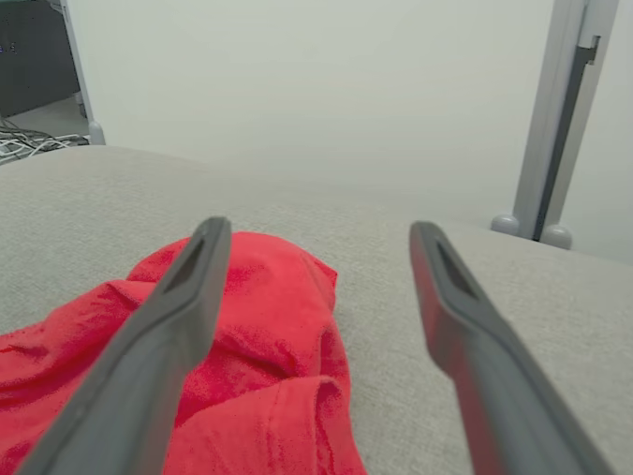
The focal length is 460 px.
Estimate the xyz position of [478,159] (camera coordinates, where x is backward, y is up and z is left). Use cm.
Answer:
(-66.9, 11.6, -23.9)

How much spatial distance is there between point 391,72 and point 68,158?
0.467 meters

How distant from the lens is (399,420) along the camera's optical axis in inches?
9.21

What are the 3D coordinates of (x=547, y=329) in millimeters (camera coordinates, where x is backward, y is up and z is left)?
(-291, -58, -146)

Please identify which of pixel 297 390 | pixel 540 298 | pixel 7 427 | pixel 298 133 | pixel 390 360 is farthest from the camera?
pixel 298 133

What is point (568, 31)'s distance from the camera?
1.762ft

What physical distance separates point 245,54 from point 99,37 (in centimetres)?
40.7

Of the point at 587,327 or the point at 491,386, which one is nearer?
the point at 491,386

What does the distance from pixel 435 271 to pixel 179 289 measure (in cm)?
4.9

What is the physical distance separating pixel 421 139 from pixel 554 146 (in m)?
0.187

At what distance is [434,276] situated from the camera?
0.088m

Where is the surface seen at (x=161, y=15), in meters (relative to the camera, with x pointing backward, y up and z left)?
(-0.857, 0.428, 0.299)

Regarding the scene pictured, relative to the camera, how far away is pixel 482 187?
68.7cm

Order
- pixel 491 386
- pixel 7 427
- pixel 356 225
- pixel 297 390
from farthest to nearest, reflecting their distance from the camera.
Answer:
pixel 356 225 → pixel 7 427 → pixel 297 390 → pixel 491 386

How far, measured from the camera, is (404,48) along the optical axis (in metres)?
0.647

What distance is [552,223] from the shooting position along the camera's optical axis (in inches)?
26.02

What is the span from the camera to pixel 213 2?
780mm

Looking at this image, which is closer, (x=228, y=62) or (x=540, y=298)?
(x=540, y=298)

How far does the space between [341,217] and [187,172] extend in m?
0.211

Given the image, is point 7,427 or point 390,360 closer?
point 7,427

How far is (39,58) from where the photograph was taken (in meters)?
2.021

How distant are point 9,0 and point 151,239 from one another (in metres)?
2.090

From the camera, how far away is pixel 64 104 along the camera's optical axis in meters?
2.129
